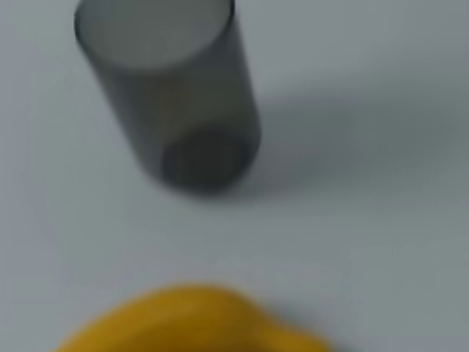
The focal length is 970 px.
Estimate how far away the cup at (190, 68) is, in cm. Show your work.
Actual size ≈ 6.2 cm
Edges: (112, 108), (242, 43)
Size in pixels = √((242 - 112)² + (108 - 43)²) = 145 px
Distance from the camera = focal length · actual size / size in pixels = 970 · 6.2 / 145 = 41.5 cm
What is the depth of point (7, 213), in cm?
48.8
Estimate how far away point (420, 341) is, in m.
0.437
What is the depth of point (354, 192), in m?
0.484
